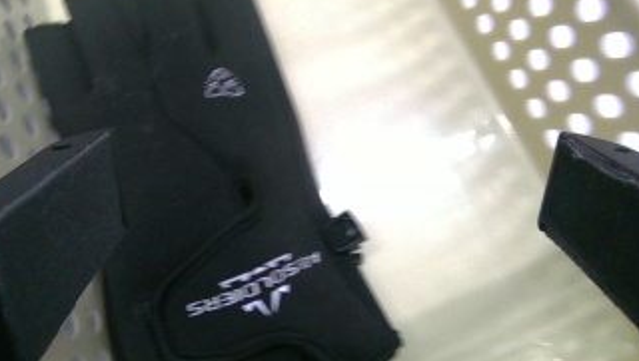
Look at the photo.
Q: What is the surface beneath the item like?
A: Smooth, shiny, cream-coloured plastic
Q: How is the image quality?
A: Slightly blurry, with bright glare near the middle
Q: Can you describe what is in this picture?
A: A black glove with white printed lettering and a small buckle lies in a pale plastic container with perforated sides, seen between two dark gripper jaws.
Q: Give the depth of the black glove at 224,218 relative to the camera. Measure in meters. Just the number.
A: 0.156
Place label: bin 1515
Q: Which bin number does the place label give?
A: The label gives bin 1515.
